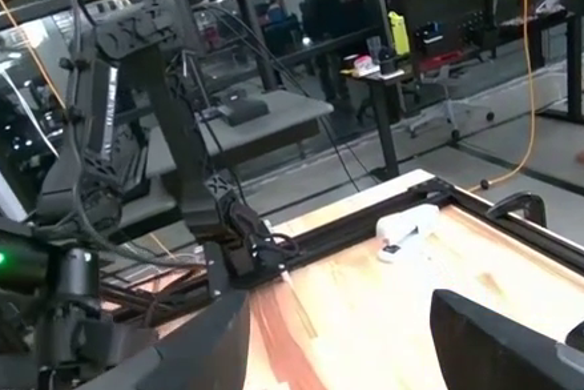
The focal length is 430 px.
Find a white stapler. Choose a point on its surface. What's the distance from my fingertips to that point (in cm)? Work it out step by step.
Where the fingertips would meet: pixel (345, 306), depth ≈ 10.9 cm
White stapler: pixel (405, 228), depth ≈ 65.7 cm
Ahead = object depth - fingertip depth = 65.7 - 10.9 = 54.8 cm
Right of the fingertips ≈ 14.3 cm
Down from the fingertips ≈ -2.6 cm
Distance = √(ahead² + right² + down²) = √(54.8² + 14.3² + (-2.6)²) = 56.7 cm
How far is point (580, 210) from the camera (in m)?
2.142
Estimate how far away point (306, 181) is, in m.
3.509
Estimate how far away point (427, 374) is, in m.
0.447
